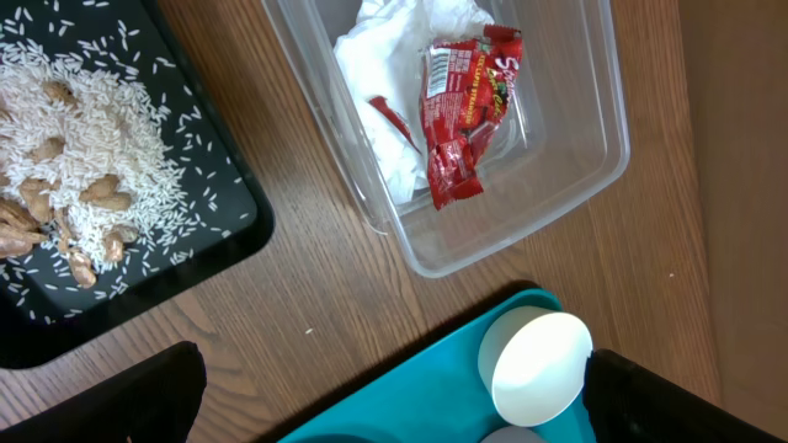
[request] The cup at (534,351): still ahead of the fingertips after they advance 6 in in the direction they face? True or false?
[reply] True.
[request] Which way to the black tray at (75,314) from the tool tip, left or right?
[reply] For the black tray at (75,314), it's left.
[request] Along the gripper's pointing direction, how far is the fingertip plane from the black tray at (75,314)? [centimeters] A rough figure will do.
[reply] The black tray at (75,314): 15 cm.
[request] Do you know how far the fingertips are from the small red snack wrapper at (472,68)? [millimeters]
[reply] Close to 227 mm.
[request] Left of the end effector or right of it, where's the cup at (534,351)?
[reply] Right, no doubt.
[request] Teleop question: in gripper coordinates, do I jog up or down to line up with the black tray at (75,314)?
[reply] For pointing at the black tray at (75,314), the required vertical shift in the gripper's frame is down.
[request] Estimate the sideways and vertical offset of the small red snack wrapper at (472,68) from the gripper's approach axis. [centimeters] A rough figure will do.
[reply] The gripper should go 5 cm right and 5 cm up.
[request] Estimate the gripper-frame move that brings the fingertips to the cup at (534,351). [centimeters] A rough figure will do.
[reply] In gripper coordinates, the offset from the fingertips to the cup at (534,351) is 13 cm right, 20 cm down and 22 cm forward.
